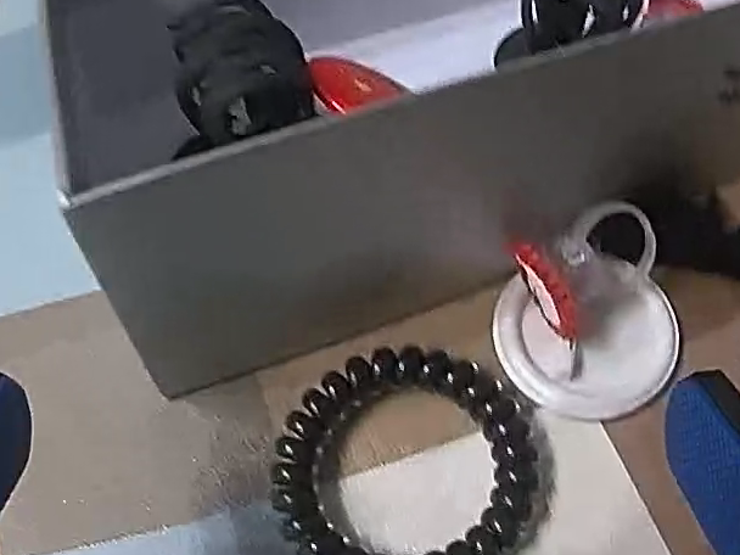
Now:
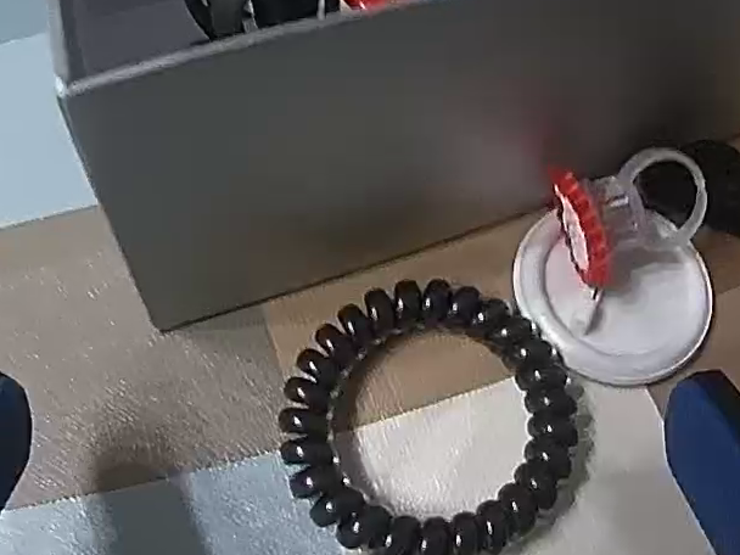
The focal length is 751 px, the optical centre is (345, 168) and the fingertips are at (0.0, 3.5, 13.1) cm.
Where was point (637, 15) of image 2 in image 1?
[595, 94]
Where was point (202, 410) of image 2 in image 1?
[205, 466]
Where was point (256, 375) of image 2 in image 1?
[251, 435]
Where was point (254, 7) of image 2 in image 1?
[244, 103]
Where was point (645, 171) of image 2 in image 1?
[597, 226]
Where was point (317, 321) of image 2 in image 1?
[303, 386]
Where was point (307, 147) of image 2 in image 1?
[285, 240]
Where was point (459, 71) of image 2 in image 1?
[431, 158]
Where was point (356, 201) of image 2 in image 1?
[334, 281]
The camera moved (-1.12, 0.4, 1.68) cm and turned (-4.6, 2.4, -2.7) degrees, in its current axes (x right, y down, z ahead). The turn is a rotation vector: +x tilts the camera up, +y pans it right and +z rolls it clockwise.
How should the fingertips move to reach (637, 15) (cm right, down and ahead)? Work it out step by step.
Same point in image 1: (595, 94)
Lens distortion: too large to triangulate
Estimated depth ≈ 11.7 cm
Right of the camera ≈ 4.9 cm
Down from the camera ≈ -2.6 cm
Offset = (right, down, depth) − fingertips = (4.9, -2.6, 11.7) − (0.0, 3.5, 13.1) = (4.9, -6.1, -1.4) cm
Between the fingers? no
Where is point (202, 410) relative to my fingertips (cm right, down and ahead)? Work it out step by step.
Same point in image 1: (205, 466)
Lens distortion: too large to triangulate
Estimated depth ≈ 12.8 cm
Right of the camera ≈ -2.6 cm
Down from the camera ≈ 4.3 cm
Offset = (right, down, depth) − fingertips = (-2.6, 4.3, 12.8) − (0.0, 3.5, 13.1) = (-2.6, 0.8, -0.3) cm
Between the fingers? maybe
